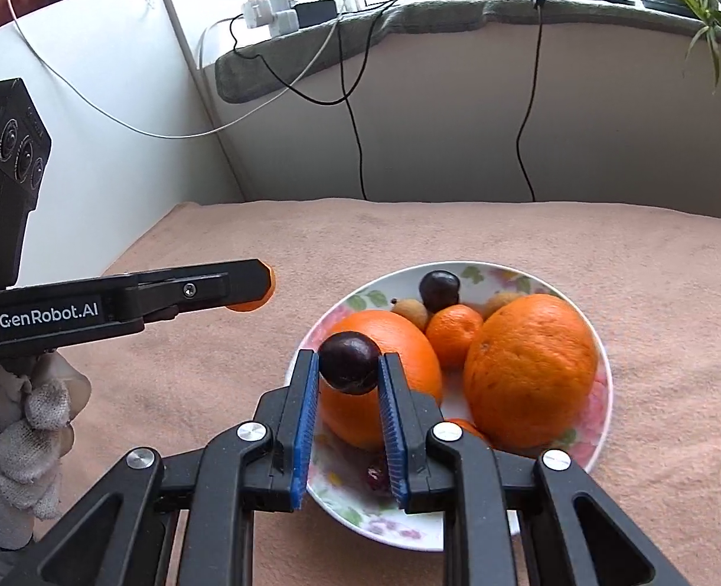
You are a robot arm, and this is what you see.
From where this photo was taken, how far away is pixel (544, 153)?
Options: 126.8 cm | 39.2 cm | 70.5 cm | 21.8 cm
39.2 cm
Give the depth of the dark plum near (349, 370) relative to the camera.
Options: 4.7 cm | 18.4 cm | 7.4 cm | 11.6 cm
11.6 cm
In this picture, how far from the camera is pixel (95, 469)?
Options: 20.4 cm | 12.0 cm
20.4 cm
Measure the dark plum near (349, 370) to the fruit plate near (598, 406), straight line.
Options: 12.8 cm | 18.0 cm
12.8 cm
